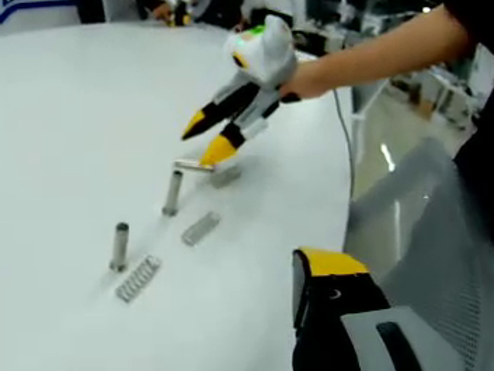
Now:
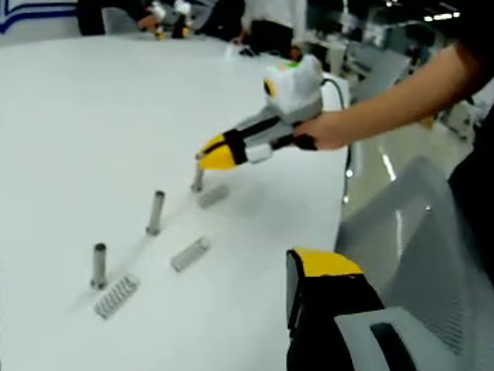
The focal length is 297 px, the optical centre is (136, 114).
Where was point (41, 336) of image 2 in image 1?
[61, 324]
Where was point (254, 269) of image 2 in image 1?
[272, 248]
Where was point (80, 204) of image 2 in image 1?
[94, 186]
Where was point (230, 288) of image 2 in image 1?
[251, 268]
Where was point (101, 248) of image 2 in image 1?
[123, 228]
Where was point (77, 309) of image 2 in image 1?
[98, 294]
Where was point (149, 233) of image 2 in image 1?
[166, 214]
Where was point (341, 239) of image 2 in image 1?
[353, 220]
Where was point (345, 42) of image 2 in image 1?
[344, 32]
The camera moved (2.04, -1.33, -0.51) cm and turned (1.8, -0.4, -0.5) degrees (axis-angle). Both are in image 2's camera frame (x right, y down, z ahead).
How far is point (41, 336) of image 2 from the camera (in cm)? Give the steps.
Match in image 1: (61, 324)
Lens distortion: too large to triangulate
Estimated depth ~ 19.2 cm
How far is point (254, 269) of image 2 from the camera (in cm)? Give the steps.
Match in image 1: (272, 248)
Lens distortion: too large to triangulate
Estimated depth ~ 28.3 cm
